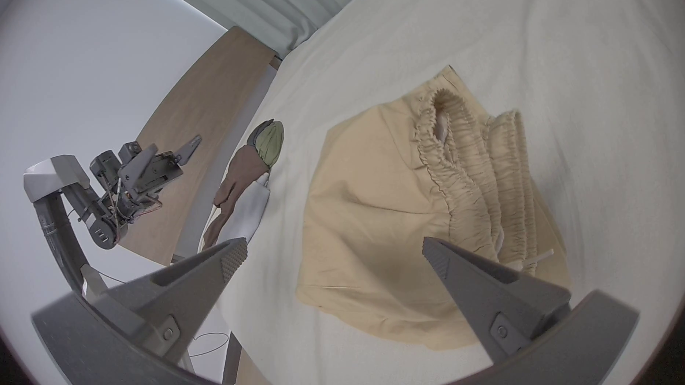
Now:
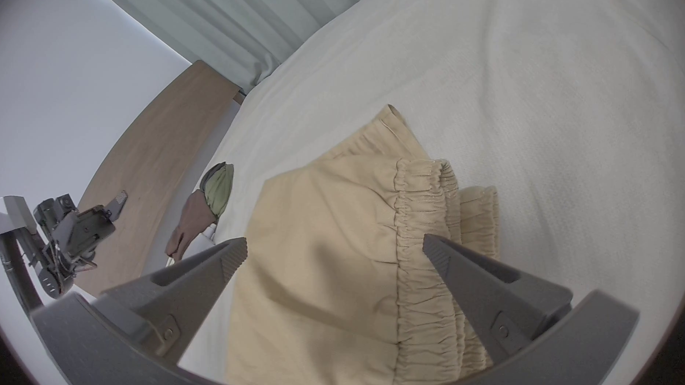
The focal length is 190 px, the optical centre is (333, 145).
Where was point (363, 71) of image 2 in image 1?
[417, 37]
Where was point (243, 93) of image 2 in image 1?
[279, 58]
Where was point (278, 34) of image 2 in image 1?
out of view
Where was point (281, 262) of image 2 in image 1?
[362, 184]
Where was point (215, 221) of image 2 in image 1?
[268, 171]
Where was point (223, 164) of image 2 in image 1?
[272, 121]
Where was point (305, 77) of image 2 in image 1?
[353, 41]
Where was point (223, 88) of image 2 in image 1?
[260, 53]
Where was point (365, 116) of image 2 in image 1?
[424, 75]
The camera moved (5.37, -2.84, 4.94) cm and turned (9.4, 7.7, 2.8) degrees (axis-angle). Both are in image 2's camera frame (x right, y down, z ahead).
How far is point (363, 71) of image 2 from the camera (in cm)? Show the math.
Match in image 1: (417, 37)
Lens distortion: too large to triangulate
Depth ~ 31.0 cm
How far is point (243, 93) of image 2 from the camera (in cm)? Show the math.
Match in image 1: (279, 58)
Lens distortion: small
With the camera's turn undone = (279, 58) rotated by (-9.4, -7.7, -2.8) degrees = (251, 93)
Parallax in x = 251 - 243 = 8 px, too small to triangulate
Depth ~ 133.8 cm
